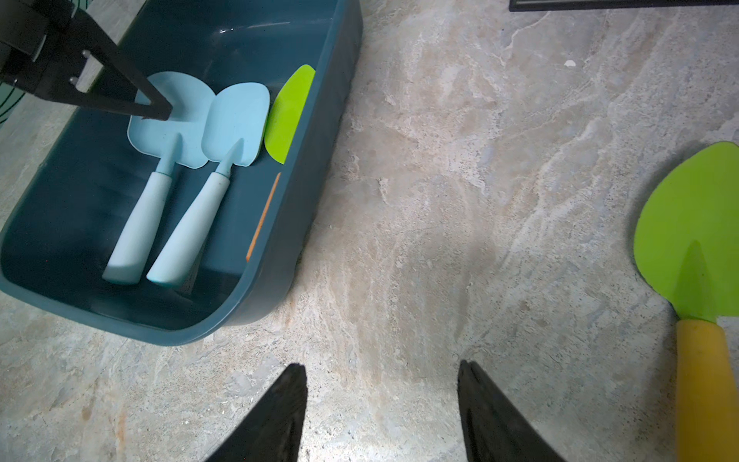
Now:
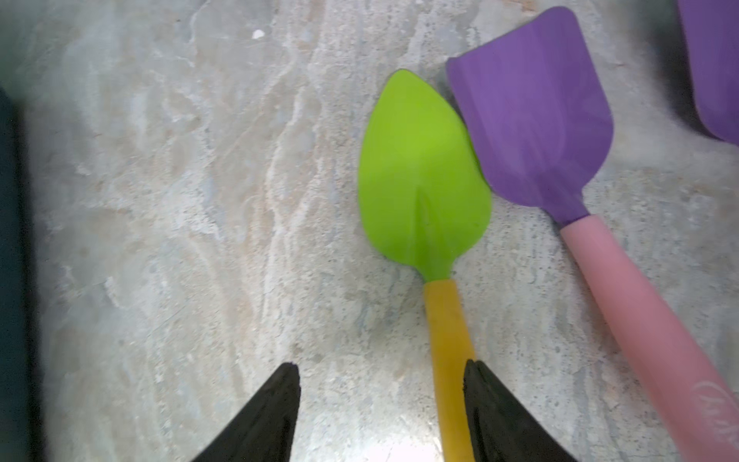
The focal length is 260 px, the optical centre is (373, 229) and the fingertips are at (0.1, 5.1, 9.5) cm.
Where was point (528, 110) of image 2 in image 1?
out of view
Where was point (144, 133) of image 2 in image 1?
[447, 95]
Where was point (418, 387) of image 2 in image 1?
[636, 399]
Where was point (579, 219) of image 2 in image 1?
out of view
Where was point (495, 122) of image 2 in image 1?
out of view
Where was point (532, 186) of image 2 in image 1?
out of view
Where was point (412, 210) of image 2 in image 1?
[682, 257]
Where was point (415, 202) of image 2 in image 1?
[686, 252]
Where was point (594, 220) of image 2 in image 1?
out of view
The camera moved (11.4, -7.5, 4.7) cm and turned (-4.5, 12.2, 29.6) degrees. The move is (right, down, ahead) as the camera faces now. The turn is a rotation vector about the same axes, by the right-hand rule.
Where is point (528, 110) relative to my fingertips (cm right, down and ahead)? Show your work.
Match in image 1: out of view, so can't triangulate
Estimated depth ≈ 13.6 cm
Right of the camera ≈ 8.1 cm
Down from the camera ≈ -5.8 cm
Offset = (right, down, depth) − fingertips = (8.1, -5.8, 13.6) − (0.1, 5.1, 9.5) = (8.0, -10.9, 4.1) cm
Is that point where the fingertips would close? no
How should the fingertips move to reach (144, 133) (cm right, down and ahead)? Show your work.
Match in image 1: (447, 95)
Lens distortion: small
Without the rotation = (447, 95) rotated by (4.5, -12.2, -29.6) degrees = (311, 64)
Disparity in x = 311 − 144 = 167 px
Pixels from centre = 311 − 373 = -62 px
Depth = (focal length × move right − pixels from centre × move ahead) ÷ disparity = (260 × 11.4 − (-62) × 4.7) ÷ 167 = (2964 − (-291.4)) ÷ 167 = 3255.4 ÷ 167 = 19.5 cm
Right of the camera ≈ -17.3 cm
Down from the camera ≈ -6.8 cm
Offset = (right, down, depth) − fingertips = (-17.3, -6.8, 19.5) − (0.1, 5.1, 9.5) = (-17.4, -11.9, 10.0) cm
Is that point where the fingertips would close? no
